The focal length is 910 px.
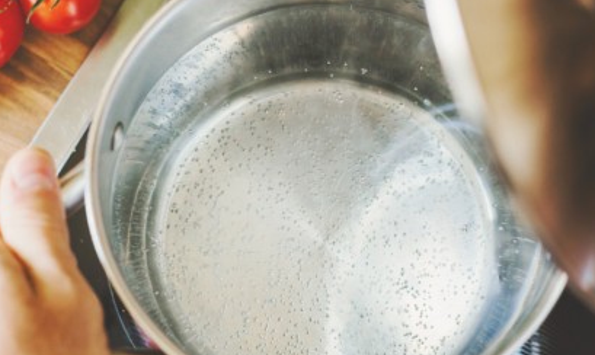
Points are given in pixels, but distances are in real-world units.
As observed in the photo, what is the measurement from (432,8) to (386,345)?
1.09 feet

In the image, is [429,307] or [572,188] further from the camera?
[429,307]

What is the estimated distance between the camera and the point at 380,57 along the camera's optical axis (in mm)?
714

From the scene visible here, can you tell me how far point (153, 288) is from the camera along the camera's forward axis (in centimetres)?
66

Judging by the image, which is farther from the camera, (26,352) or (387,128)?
(387,128)

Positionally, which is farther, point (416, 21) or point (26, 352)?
point (416, 21)

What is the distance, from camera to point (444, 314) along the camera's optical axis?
2.17 feet

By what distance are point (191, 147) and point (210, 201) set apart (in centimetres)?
5

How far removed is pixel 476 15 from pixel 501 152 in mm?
61

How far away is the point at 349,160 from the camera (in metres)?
0.72

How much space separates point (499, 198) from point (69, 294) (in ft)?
1.20

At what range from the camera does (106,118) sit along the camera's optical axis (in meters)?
0.52

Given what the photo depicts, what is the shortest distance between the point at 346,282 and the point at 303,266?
0.03 m

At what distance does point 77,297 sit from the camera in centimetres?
47

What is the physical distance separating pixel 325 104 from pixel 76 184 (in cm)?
27

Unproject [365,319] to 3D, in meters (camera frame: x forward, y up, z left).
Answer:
(0.66, -0.10, -0.05)

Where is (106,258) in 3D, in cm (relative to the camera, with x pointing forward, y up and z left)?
(48, -4, 10)

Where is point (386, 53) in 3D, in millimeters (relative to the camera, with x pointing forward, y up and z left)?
(707, 97, -69)

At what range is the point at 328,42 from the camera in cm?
70

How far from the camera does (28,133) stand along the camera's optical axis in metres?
0.66

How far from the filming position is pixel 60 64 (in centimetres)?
67
